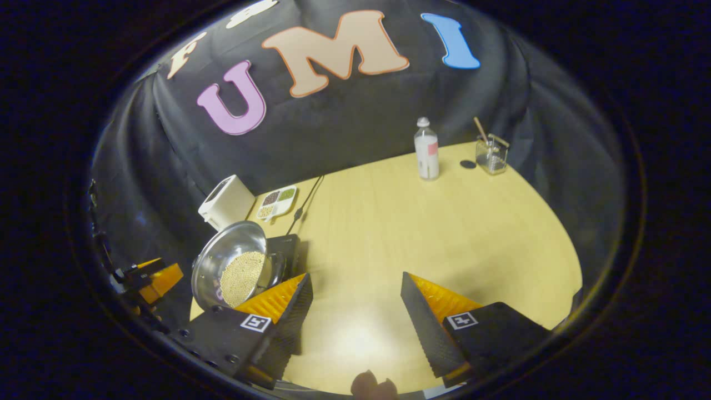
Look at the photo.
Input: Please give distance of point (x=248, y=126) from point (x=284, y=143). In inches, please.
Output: In the real scene, point (x=248, y=126) and point (x=284, y=143) are separated by 5.5 in, point to point.
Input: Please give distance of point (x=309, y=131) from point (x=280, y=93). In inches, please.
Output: In the real scene, point (x=309, y=131) and point (x=280, y=93) are separated by 6.1 in, point to point.
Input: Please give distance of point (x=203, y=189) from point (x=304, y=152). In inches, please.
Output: In the real scene, point (x=203, y=189) and point (x=304, y=152) are separated by 17.6 in, point to point.
